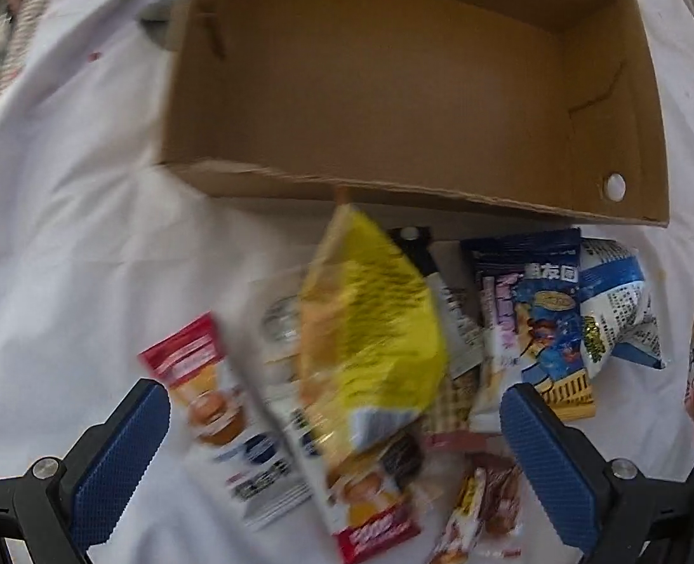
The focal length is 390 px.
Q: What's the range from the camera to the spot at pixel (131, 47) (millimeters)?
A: Close to 242 mm.
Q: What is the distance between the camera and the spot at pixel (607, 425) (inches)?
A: Approximately 8.5 in.
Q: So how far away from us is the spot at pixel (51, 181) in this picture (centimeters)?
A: Its depth is about 20.7 cm.
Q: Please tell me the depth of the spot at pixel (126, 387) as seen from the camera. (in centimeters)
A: It's 17.9 cm away.
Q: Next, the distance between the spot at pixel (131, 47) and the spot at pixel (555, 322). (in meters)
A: About 0.368 m, straight-line.
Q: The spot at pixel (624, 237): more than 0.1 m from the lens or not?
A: Yes
